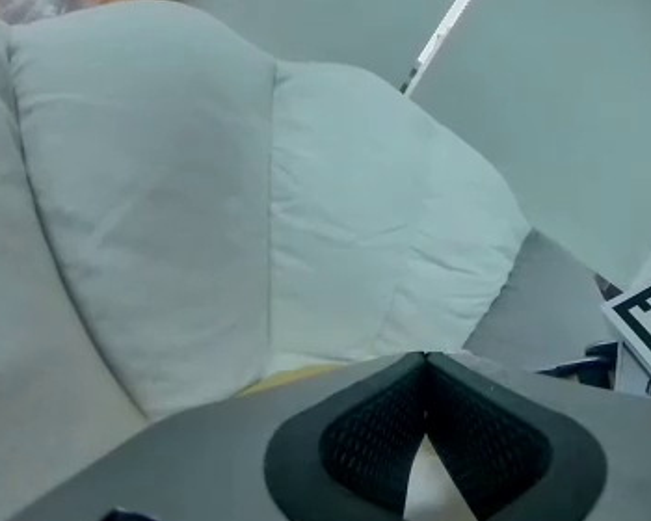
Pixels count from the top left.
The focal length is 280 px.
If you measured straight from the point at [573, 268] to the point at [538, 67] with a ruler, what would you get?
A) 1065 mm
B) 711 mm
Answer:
A
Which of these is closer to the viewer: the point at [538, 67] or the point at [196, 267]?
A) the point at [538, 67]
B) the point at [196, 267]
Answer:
B
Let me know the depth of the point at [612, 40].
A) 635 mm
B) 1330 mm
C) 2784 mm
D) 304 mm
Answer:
A
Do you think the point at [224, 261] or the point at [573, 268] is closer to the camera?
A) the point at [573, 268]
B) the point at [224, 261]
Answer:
B
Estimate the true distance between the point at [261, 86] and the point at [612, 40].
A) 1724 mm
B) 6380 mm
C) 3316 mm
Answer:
A
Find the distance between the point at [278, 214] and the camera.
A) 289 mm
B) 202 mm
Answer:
A
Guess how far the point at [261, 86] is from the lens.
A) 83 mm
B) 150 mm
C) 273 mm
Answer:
C
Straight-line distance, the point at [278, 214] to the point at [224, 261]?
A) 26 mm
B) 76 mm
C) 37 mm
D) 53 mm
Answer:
B
